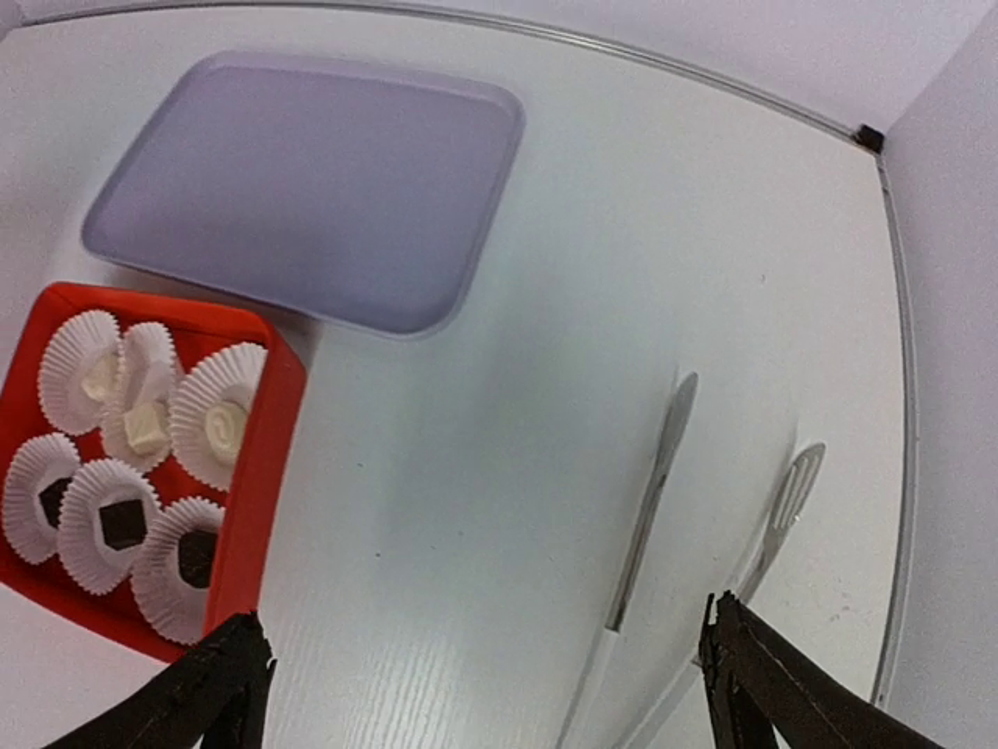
offset from gripper axis to the lid at <323, 188>: Left by 109 millimetres and up by 51 millimetres.
the dark chocolate at <122, 518> along-axis distance ahead of gripper: 136 millimetres.
axial distance tip to the lid at <323, 188>: 307 millimetres.
the dark chocolate at <122, 518> left/right of gripper: Left.
